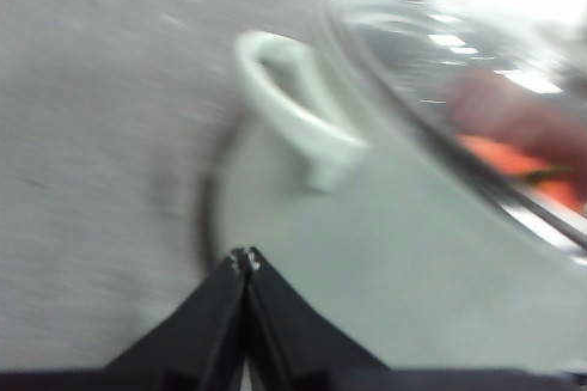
Should the photographer's focus distance for the steamer located at <427, 264> be set nearer or farther compared with that for the lid located at <451, 61>?
nearer

If the side handle located at <289, 102> is going to bump into the steamer located at <427, 264> by moving sideways, it has to move which way in the picture, left or right?
right

From the viewpoint of someone looking back toward the camera, is the steamer located at <427, 264> left of the side handle located at <289, 102>?
yes

Subtracting the camera distance of the side handle located at <289, 102> from that of the lid located at <451, 61>, is the result positive or negative?
positive

